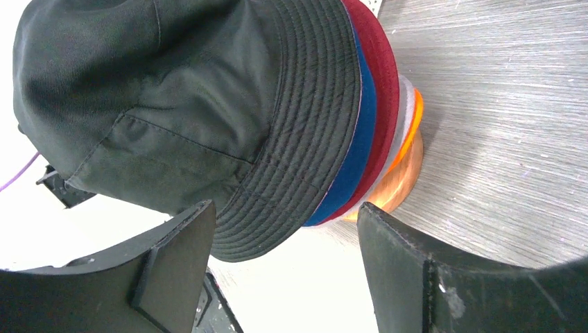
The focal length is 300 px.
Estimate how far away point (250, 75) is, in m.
0.187
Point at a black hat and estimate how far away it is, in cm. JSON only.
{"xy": [186, 97], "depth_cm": 18.2}
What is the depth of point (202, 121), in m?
0.181
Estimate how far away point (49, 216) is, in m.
0.733
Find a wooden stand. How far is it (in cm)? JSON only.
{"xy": [392, 190], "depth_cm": 30.8}
